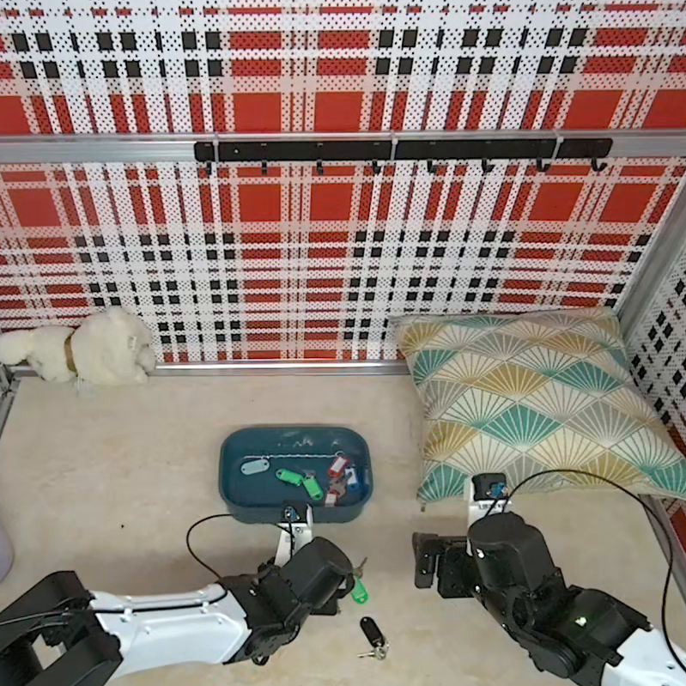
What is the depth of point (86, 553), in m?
0.988
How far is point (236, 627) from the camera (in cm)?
60.3
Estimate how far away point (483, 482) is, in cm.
70.4
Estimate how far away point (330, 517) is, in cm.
103.4
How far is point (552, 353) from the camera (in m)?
1.022
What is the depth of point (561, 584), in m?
0.610
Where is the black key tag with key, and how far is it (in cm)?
(372, 632), 90.2 cm
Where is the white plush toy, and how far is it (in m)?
(109, 349), 1.129 m
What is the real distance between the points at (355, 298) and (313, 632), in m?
0.615
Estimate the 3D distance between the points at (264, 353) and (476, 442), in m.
0.490
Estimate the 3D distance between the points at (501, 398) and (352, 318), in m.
0.366
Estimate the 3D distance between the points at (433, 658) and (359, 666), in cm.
10.3
